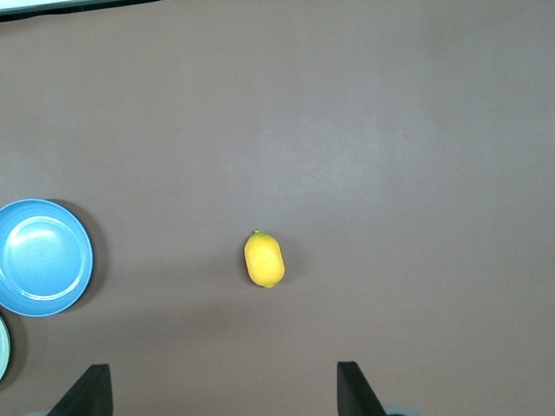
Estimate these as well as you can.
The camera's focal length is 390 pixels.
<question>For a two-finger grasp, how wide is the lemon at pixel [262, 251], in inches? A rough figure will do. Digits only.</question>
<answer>2</answer>
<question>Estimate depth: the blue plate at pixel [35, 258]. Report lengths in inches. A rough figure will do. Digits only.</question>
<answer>25</answer>
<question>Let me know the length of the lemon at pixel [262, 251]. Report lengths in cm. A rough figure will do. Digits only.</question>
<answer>9</answer>
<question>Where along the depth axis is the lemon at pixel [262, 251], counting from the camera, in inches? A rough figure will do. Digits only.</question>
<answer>23</answer>
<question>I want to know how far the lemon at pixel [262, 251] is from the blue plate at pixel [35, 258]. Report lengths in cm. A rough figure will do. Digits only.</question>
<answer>39</answer>
